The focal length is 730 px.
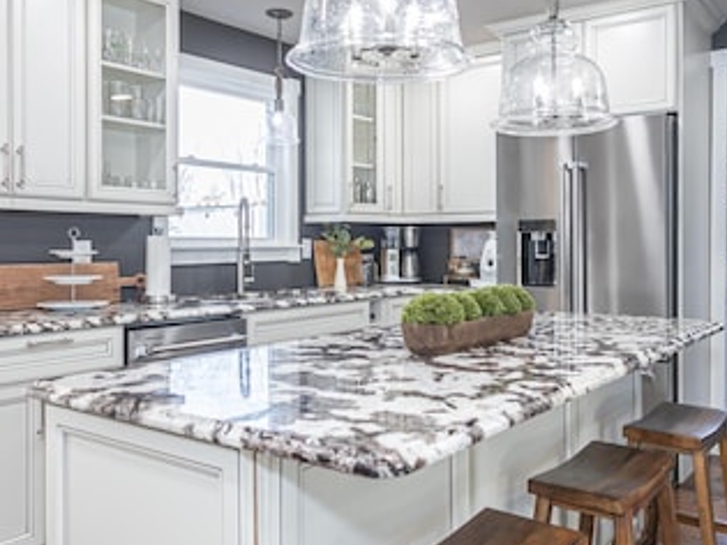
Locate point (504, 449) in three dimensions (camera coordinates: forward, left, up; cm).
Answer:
(190, -37, -46)

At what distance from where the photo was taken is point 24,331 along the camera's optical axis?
2600 mm

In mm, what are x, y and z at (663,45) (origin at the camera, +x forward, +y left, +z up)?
(3575, -1512, 1143)

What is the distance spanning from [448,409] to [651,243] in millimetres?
2628

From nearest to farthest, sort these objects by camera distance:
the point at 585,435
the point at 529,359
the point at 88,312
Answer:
1. the point at 529,359
2. the point at 585,435
3. the point at 88,312

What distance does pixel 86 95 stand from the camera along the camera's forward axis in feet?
10.3

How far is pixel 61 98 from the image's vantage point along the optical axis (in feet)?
9.97

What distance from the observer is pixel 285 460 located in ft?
4.11

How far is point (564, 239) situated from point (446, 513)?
7.93 ft

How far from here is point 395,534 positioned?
1.52m

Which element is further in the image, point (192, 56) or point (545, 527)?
point (192, 56)

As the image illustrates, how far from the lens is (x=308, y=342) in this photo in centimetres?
215

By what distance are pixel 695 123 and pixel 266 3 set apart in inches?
92.7

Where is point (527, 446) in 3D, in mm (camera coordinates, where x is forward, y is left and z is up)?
(1993, -453, -477)

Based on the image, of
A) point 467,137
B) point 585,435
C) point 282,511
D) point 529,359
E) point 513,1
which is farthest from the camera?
point 467,137

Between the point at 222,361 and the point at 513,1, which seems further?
the point at 513,1

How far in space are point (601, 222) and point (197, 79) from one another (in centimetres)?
230

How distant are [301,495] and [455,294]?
2.70 ft

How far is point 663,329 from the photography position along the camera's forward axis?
7.76 ft

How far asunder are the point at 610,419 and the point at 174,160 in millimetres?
2260

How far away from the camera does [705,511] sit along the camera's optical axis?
205 cm

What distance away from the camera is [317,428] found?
118cm

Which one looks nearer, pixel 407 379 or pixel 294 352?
pixel 407 379
